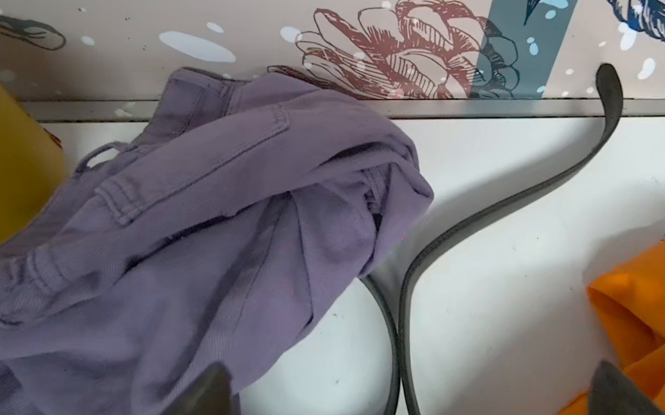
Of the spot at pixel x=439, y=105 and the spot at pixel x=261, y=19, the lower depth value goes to the spot at pixel x=261, y=19.
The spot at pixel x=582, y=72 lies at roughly 0.425 m from the camera.
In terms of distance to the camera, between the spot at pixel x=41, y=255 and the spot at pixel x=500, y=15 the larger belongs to the spot at pixel x=500, y=15.
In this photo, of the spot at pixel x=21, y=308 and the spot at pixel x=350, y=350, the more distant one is the spot at pixel x=350, y=350.
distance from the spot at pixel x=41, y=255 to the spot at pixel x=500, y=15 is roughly 0.378 m
